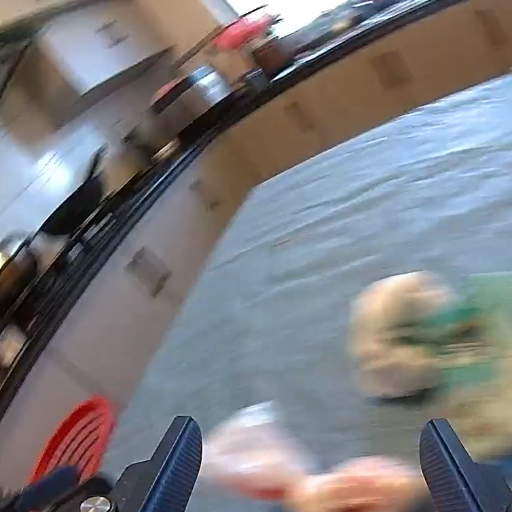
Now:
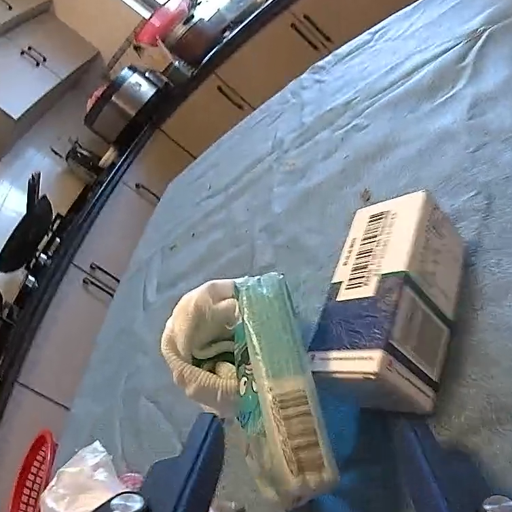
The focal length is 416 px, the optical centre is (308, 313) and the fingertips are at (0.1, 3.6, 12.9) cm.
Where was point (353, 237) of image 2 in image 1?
out of view
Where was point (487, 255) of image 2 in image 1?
out of view
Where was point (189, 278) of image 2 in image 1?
[306, 276]
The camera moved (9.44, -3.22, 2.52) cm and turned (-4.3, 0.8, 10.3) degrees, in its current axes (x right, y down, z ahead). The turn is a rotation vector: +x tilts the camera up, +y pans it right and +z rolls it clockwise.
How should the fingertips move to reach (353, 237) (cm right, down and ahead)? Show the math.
In image 1: out of view, so can't triangulate
Depth ≈ 16.7 cm
Right of the camera = (x − centre x) × depth ÷ focal length = (353 − 308) × 16.7 ÷ 416 = 1.8 cm
Down from the camera = (y − centre y) × depth ÷ focal length = (237 − 313) × 16.7 ÷ 416 = -3.1 cm
Offset = (right, down, depth) − fingertips = (1.8, -3.1, 16.7) − (0.1, 3.6, 12.9) = (1.7, -6.7, 3.8) cm
Between the fingers? no
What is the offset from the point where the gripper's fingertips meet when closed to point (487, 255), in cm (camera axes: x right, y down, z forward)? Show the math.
In image 1: out of view, so can't triangulate
Depth ≈ 15.9 cm
Right of the camera ≈ 7.4 cm
Down from the camera ≈ -2.4 cm
Offset = (right, down, depth) − fingertips = (7.4, -2.4, 15.9) − (0.1, 3.6, 12.9) = (7.3, -6.0, 3.0) cm
Between the fingers? no
